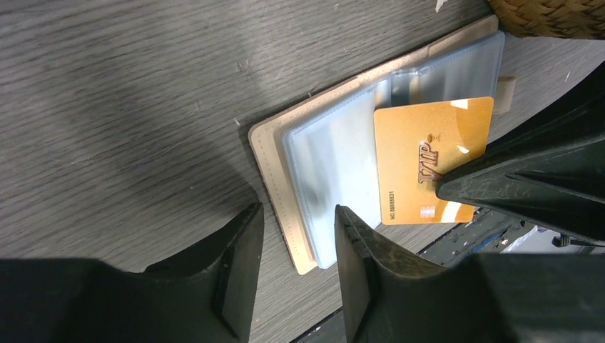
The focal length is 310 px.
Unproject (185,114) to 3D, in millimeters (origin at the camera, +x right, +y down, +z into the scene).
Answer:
(-43, -21, 113)

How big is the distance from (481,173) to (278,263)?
11.9 cm

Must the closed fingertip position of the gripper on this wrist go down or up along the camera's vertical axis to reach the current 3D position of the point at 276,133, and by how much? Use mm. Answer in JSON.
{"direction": "up", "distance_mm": 35}

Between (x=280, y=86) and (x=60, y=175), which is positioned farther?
(x=280, y=86)

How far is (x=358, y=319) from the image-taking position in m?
0.081

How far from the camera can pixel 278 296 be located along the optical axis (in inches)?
7.59

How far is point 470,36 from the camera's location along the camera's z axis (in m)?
0.172

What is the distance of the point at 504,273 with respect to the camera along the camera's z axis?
3.3 centimetres

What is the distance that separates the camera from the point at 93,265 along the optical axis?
3.3 cm

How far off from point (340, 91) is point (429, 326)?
0.115 metres

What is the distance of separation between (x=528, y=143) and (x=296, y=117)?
0.110 metres

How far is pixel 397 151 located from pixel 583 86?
0.086 m

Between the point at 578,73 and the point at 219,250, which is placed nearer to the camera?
the point at 219,250

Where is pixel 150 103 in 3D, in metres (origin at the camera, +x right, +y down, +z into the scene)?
(-0.053, -0.024, 0.106)

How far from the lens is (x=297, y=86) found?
0.132m

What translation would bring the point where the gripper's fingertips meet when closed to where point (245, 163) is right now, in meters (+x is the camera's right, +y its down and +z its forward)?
(-0.022, -0.022, -0.013)

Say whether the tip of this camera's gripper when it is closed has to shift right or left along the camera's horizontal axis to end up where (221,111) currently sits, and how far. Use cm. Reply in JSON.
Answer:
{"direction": "left", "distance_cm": 2.8}

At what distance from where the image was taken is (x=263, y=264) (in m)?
0.172

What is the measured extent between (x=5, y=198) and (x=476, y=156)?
0.197 m

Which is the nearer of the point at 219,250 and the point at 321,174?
the point at 219,250

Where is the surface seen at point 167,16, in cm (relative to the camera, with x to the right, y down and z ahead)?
(-4.3, -4.9, 9.7)

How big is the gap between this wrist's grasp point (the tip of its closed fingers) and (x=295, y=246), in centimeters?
3.4

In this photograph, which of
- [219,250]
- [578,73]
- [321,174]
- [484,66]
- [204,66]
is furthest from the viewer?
[578,73]

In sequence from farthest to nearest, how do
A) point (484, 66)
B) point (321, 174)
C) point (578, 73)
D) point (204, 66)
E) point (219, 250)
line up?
point (578, 73)
point (484, 66)
point (321, 174)
point (204, 66)
point (219, 250)

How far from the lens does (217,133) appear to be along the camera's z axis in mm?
123

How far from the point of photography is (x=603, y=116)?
12.5 centimetres
